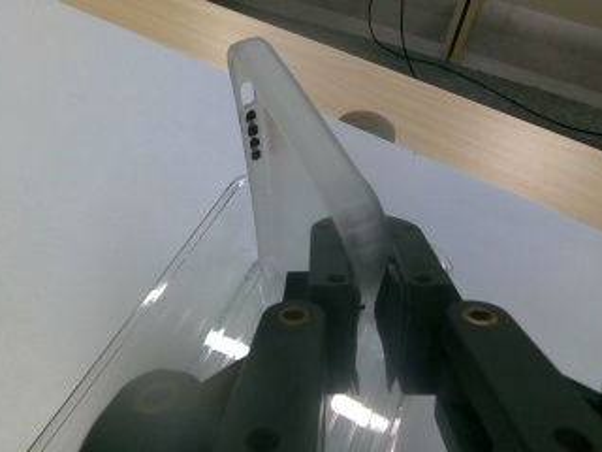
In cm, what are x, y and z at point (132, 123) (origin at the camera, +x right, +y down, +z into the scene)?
(-12.0, -7.3, 29.9)

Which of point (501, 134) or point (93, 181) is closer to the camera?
point (93, 181)

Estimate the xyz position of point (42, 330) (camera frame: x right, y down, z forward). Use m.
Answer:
(-0.134, 0.054, 0.220)

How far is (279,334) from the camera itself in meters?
0.07

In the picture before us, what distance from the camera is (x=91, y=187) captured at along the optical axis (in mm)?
269

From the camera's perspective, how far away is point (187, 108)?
0.31m

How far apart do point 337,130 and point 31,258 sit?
0.685ft

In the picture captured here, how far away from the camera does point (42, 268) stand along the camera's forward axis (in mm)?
239

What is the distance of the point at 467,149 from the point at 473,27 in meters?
1.31

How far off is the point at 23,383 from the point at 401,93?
0.33 metres

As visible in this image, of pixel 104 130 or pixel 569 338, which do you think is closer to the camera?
pixel 569 338

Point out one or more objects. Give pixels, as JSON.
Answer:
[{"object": "frosted lid", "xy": [303, 179]}]

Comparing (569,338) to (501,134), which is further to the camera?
(501,134)

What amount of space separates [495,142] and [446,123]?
1.66 inches

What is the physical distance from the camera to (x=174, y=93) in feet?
1.04

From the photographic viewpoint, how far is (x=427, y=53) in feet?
4.80

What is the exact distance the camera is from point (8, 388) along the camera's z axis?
20.5 centimetres

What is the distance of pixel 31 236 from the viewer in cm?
25.0
